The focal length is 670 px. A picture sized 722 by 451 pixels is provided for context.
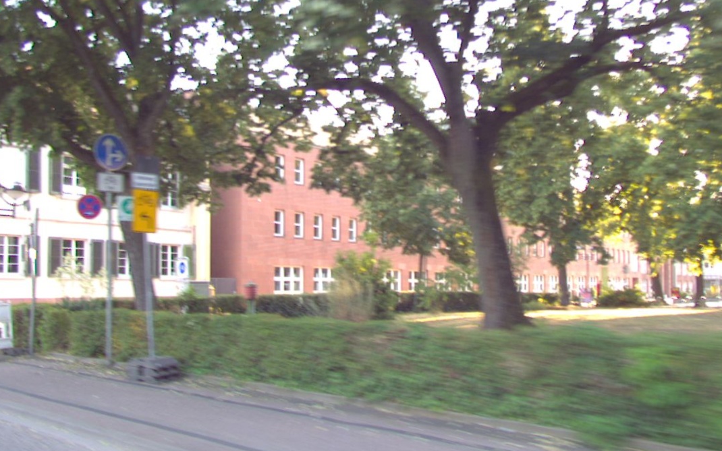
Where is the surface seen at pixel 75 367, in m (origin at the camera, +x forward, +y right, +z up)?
(11.54, -4.91, -2.39)

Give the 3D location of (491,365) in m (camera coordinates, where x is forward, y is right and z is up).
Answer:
(6.53, 1.28, -1.33)

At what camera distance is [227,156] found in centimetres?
1696

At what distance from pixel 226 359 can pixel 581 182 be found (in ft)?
93.9

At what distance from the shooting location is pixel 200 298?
64.9ft

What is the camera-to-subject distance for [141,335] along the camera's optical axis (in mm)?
11128

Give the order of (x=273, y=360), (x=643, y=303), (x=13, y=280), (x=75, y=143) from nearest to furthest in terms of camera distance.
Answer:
(x=273, y=360) < (x=75, y=143) < (x=13, y=280) < (x=643, y=303)

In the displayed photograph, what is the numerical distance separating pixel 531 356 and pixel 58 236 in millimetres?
26469

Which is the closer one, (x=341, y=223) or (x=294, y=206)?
(x=294, y=206)

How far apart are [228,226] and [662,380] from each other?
3218cm

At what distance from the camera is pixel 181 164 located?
15.4 metres

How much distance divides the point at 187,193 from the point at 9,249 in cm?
1481

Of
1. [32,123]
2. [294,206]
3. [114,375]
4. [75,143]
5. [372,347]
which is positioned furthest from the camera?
[294,206]

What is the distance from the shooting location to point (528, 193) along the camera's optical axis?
51.2 ft

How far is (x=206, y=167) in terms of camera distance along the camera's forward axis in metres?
15.4

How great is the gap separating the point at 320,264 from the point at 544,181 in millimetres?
13690

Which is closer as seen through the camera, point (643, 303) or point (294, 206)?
point (643, 303)

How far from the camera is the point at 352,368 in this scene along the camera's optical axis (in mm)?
8173

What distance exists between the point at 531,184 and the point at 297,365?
8.84 metres

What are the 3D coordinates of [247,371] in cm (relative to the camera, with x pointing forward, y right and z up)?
(913, -155, -195)

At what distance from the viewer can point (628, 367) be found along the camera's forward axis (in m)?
5.59

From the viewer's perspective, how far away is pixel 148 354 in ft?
35.8

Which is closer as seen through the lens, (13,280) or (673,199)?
(13,280)
